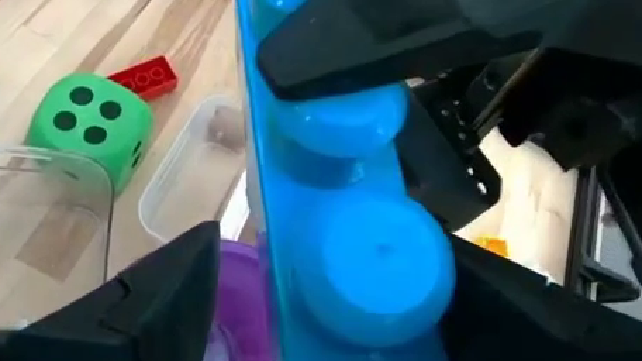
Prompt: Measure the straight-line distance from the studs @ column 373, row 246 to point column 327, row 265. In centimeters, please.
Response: 0.8

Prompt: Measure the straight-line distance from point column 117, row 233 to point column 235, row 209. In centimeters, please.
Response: 11.2

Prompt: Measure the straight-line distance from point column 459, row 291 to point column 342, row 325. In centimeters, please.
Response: 2.6

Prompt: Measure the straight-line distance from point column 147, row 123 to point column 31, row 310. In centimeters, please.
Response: 18.4

